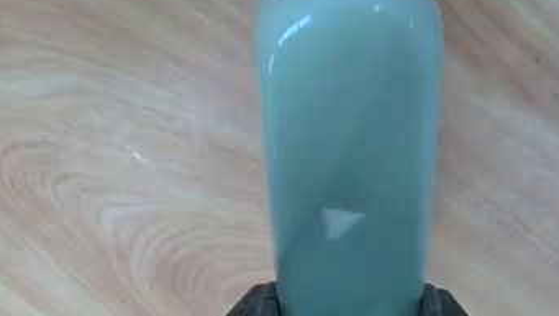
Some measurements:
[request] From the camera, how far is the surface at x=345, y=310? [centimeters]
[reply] 12.6 centimeters
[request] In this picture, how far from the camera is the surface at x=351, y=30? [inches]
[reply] 4.0 inches
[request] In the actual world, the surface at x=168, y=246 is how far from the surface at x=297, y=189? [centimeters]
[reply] 9.1 centimeters
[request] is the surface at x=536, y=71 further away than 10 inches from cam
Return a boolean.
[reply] false
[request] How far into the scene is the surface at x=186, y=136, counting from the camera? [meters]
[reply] 0.190 meters
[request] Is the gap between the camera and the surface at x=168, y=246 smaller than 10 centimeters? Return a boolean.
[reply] false
